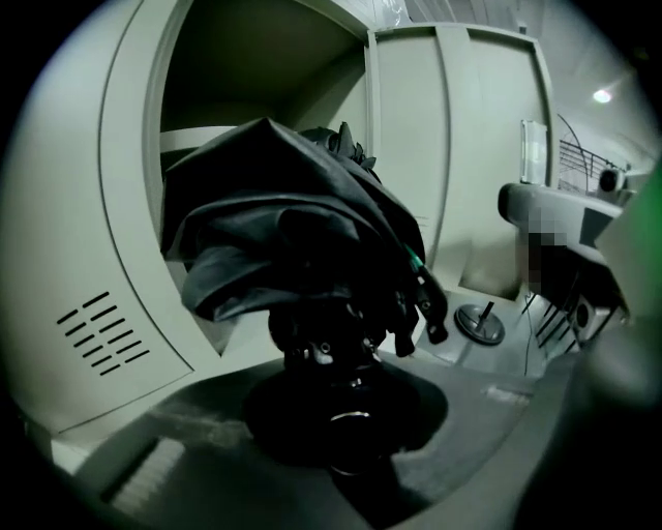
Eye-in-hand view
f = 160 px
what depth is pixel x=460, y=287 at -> 19.4 cm.
